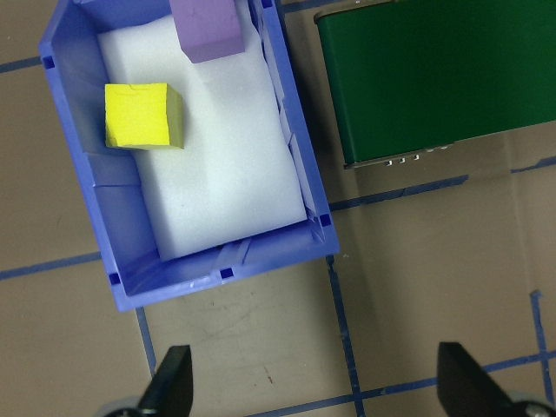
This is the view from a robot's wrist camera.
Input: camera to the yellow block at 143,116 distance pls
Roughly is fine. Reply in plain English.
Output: That's 38 centimeters.
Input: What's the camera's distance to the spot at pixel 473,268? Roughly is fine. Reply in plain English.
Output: It's roughly 49 centimeters from the lens.
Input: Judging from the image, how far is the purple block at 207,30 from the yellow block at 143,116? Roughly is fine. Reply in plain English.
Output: About 10 centimeters, straight-line.
